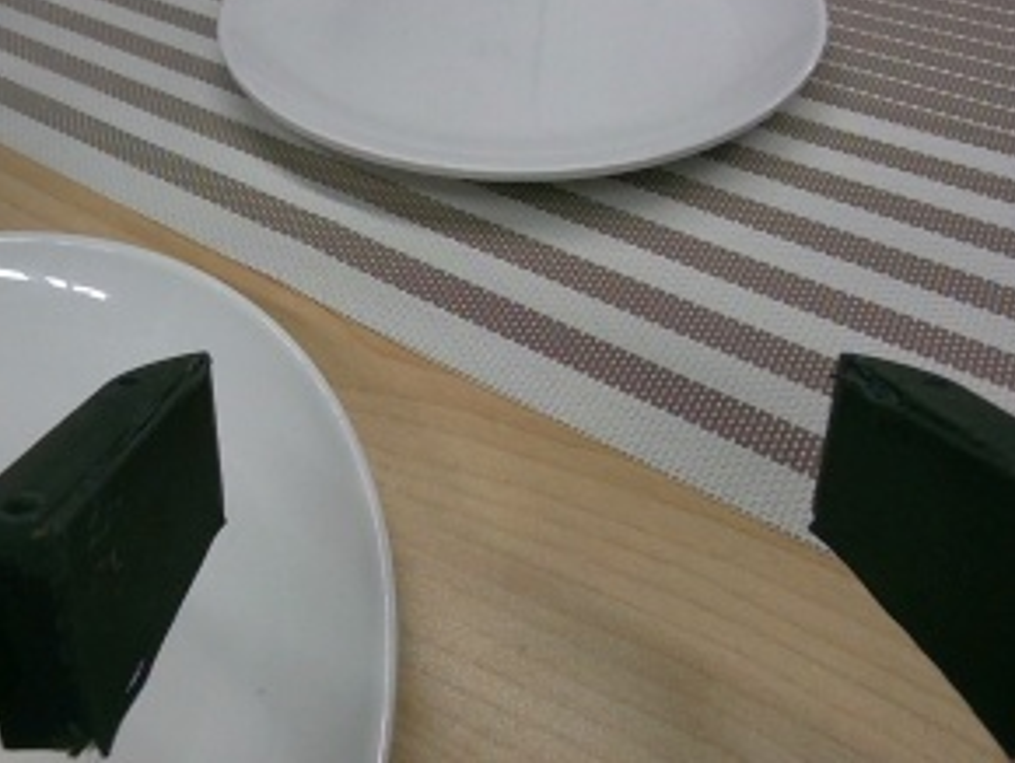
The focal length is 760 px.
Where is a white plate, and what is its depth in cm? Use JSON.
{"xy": [467, 50], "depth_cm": 26.3}
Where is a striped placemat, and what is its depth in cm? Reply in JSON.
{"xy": [943, 225], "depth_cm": 20.5}
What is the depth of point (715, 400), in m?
0.17
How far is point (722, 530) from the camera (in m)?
0.15
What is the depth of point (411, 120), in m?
0.23
